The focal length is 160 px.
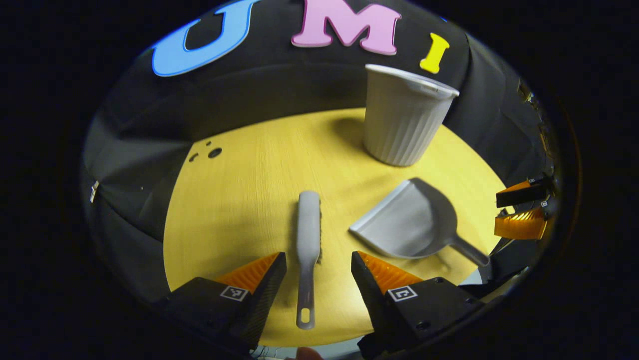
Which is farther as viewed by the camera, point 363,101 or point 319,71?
point 363,101

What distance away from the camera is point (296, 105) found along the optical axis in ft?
1.516

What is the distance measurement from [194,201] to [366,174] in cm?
42.7

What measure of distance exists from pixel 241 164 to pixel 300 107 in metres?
0.283

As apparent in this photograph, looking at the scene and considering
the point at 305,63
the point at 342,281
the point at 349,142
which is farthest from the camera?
the point at 349,142

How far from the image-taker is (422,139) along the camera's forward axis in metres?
0.299

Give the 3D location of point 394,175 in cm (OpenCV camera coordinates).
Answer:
(19.1, -2.2, 37.2)

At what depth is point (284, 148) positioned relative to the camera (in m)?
0.432

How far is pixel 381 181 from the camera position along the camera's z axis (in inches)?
14.11

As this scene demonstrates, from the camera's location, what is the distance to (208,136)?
1.418 ft

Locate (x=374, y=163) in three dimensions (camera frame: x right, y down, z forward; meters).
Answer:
(0.146, -0.057, 0.398)

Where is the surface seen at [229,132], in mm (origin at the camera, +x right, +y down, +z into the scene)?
(-318, -203, 482)

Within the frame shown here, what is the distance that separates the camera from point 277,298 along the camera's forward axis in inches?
7.51

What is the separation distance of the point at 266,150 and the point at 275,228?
0.839 feet

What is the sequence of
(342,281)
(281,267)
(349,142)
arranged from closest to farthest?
(281,267) → (342,281) → (349,142)

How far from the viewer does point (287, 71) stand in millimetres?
321

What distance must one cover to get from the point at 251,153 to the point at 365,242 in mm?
386

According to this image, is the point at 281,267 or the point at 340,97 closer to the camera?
the point at 281,267

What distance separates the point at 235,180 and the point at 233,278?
32.0cm

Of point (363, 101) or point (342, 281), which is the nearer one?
point (342, 281)

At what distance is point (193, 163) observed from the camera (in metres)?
0.383

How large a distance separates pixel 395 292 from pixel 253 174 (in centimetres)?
38.1

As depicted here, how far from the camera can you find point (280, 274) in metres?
0.118
